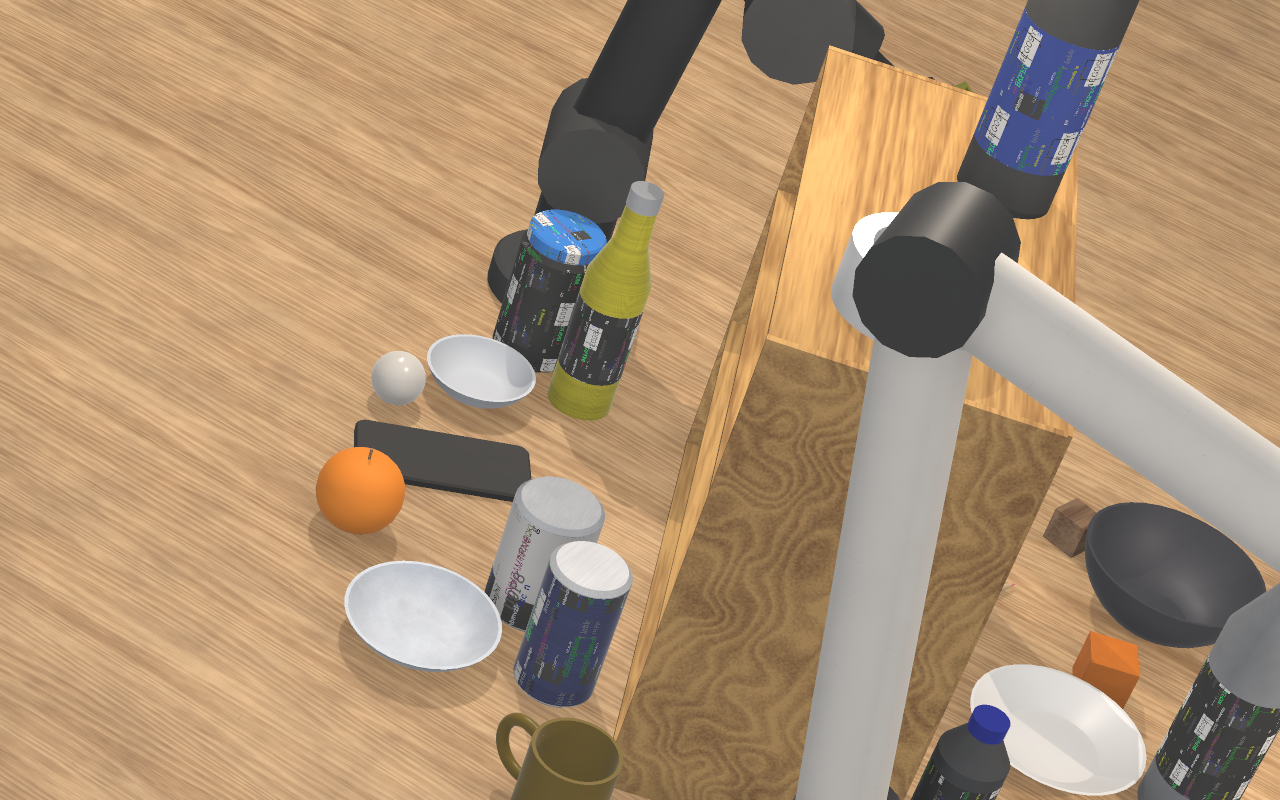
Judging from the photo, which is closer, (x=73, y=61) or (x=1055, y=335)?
(x=1055, y=335)

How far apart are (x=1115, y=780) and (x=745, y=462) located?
529mm

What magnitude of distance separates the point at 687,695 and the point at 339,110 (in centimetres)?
99.1

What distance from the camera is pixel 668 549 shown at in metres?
2.215

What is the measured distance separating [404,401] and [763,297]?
1.258ft

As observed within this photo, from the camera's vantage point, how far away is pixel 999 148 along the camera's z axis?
6.399 ft

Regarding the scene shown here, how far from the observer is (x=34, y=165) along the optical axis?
7.987 ft

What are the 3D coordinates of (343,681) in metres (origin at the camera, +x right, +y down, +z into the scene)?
(-0.227, 0.216, 1.977)

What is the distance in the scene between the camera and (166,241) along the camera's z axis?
94.21 inches

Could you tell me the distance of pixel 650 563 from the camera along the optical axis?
2203mm

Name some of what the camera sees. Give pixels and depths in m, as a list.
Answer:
- bowl (422, 616): 2.058 m
- phone (448, 459): 2.228 m

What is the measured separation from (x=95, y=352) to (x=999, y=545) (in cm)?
85.1

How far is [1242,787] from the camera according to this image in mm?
2082

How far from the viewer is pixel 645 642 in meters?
2.105

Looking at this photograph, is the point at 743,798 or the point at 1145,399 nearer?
the point at 1145,399

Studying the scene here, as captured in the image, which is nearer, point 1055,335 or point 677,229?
point 1055,335

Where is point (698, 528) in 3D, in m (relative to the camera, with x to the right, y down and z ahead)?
(0.041, 0.091, 1.824)

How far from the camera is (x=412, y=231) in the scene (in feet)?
8.288
